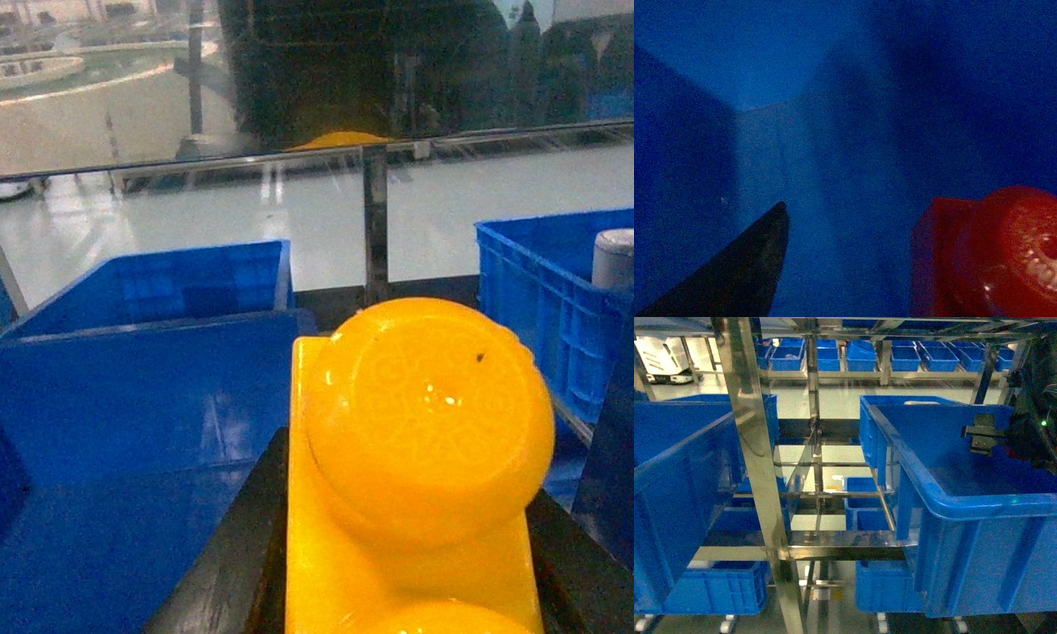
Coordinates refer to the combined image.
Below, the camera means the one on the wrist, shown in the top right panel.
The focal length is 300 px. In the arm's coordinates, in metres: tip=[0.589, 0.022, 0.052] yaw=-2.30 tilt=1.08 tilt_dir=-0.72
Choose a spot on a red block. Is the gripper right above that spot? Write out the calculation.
Red block: pixel (1010, 258)
Where the gripper would land: (885, 277)
Gap right in the picture ≈ 0.025 m
Gap up in the picture ≈ -0.019 m, after correcting for the viewing angle (in raw pixels, the point is above the landing spot)
Picture right, in the arm's axes = (cos(yaw), sin(yaw)) = (cos(-2.30), sin(-2.30)) = (-0.666, -0.746)
Picture up, in the arm's axes = (-sin(yaw), cos(yaw)) = (0.746, -0.666)
Move = gap right × picture right + gap up × picture up = 0.025 × (-0.666, -0.746) + (-0.019) × (0.746, -0.666) = (-0.031, -0.006) m
Target = tip + move = (0.589, 0.022) + (-0.031, -0.006) = (0.558, 0.016) m
Length of the move = √((-0.031)² + (-0.006)²) = 0.032 m
Lined up (within 0.02 m)? 0.032 ≥ 0.02, so no
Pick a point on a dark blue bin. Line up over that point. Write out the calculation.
Dark blue bin: pixel (849, 73)
Where the gripper would land: (885, 277)
Gap right in the picture ≈ -0.039 m
Gap up in the picture ≈ 0.224 m
Picture right, in the arm's axes = (cos(yaw), sin(yaw)) = (cos(-2.30), sin(-2.30)) = (-0.666, -0.746)
Picture up, in the arm's axes = (-sin(yaw), cos(yaw)) = (0.746, -0.666)
Move = gap right × picture right + gap up × picture up = -0.039 × (-0.666, -0.746) + 0.224 × (0.746, -0.666) = (0.193, -0.120) m
Target = tip + move = (0.589, 0.022) + (0.193, -0.120) = (0.782, -0.098) m
Length of the move = √(0.193² + (-0.120)²) = 0.227 m
Lined up to begin with (within 0.02 m)? 0.227 ≥ 0.02, so no
